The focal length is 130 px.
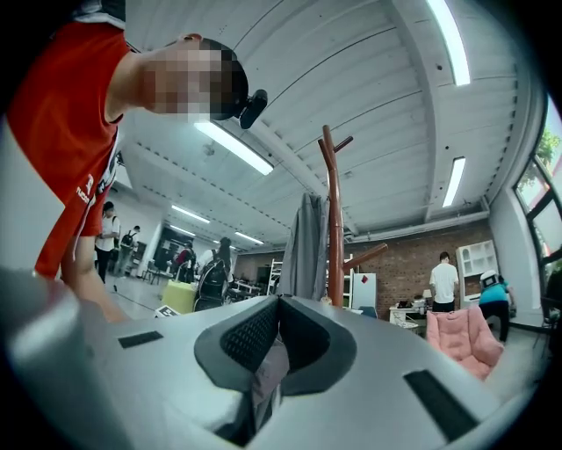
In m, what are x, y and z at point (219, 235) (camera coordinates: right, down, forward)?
(-2.591, 0.413, 5.283)

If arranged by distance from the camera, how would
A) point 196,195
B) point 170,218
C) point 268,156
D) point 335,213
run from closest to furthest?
point 335,213, point 268,156, point 196,195, point 170,218

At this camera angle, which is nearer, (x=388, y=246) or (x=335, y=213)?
(x=335, y=213)

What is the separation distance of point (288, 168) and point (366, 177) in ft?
4.410

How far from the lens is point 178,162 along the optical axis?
87.20 inches

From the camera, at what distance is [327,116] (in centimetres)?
126.3

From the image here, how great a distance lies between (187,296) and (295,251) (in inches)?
93.61

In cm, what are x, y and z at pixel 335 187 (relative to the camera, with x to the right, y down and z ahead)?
(14.2, -9.9, 32.2)

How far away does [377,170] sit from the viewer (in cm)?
177.4

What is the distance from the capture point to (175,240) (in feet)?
14.464

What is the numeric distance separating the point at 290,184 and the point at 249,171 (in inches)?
31.21

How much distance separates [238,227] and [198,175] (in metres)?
2.580

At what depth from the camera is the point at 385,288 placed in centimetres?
255.7

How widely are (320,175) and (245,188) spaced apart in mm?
1603

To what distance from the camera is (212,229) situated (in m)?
5.063

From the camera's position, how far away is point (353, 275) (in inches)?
109.61

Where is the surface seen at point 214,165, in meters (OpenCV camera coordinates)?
(-1.273, -1.164, 2.283)

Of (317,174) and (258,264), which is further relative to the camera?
(258,264)

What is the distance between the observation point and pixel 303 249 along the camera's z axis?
0.305m

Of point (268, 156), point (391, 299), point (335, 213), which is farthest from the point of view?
point (391, 299)

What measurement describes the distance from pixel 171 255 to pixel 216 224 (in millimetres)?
2190

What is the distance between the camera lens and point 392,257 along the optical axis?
2697 mm

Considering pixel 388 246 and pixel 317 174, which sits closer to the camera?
pixel 317 174
